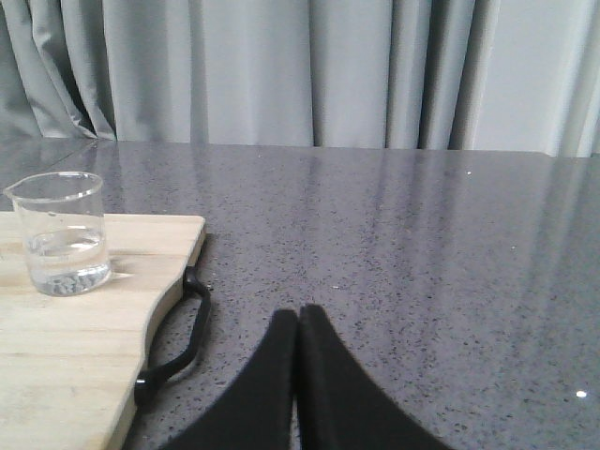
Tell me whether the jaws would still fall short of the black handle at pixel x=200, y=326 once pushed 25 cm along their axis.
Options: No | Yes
No
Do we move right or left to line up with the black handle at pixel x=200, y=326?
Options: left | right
left
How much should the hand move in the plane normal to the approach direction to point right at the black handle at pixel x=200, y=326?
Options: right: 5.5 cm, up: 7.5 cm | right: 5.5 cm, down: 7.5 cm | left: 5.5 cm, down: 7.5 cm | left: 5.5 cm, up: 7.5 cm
left: 5.5 cm, down: 7.5 cm
